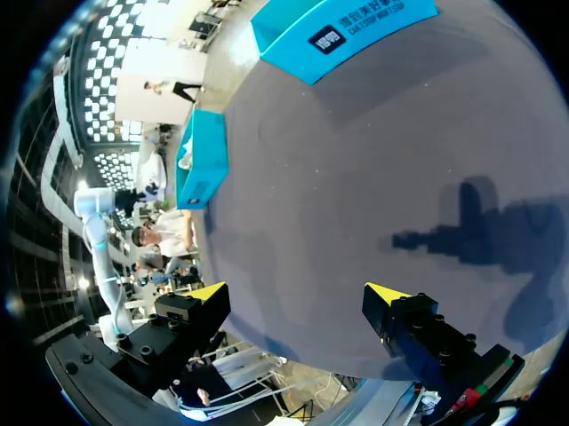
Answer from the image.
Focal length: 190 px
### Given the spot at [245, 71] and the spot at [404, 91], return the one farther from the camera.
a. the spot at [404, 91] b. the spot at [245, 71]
b

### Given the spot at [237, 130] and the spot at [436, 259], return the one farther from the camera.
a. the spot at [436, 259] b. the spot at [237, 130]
b

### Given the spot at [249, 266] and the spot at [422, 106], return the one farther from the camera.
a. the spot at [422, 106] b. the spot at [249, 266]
b

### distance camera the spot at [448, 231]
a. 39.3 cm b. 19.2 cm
b

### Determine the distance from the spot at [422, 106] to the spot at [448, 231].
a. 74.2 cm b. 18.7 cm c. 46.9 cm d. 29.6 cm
b

